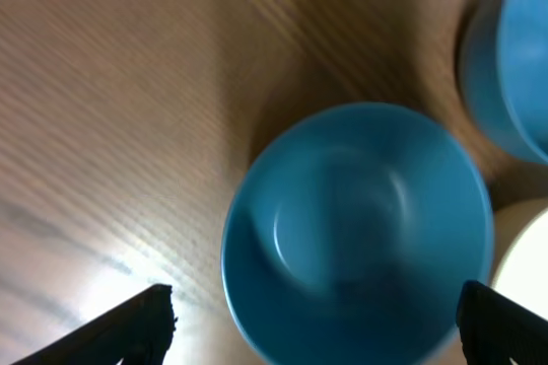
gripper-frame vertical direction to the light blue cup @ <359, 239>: down
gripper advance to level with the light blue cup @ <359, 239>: 14.0cm
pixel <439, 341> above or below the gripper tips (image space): below
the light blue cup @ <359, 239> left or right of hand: right
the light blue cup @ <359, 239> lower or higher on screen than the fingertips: higher
